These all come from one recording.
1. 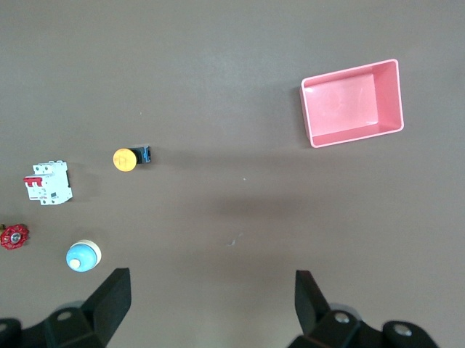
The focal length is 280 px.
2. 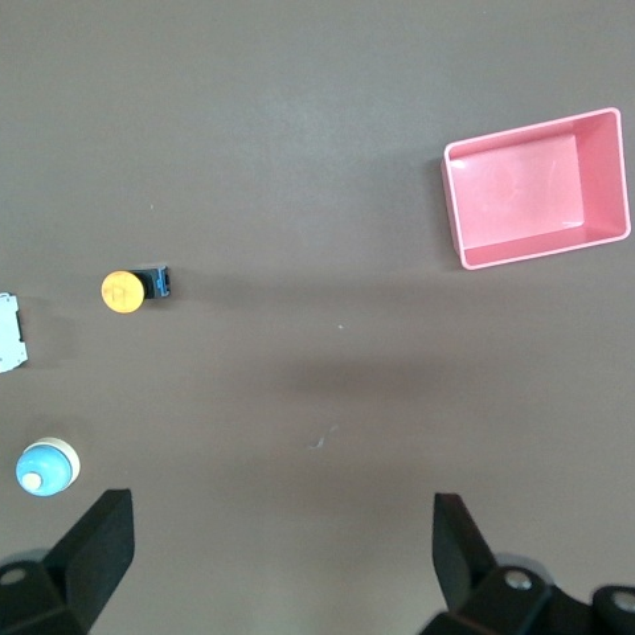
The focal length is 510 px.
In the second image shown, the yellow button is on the left.
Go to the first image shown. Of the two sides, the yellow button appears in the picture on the left.
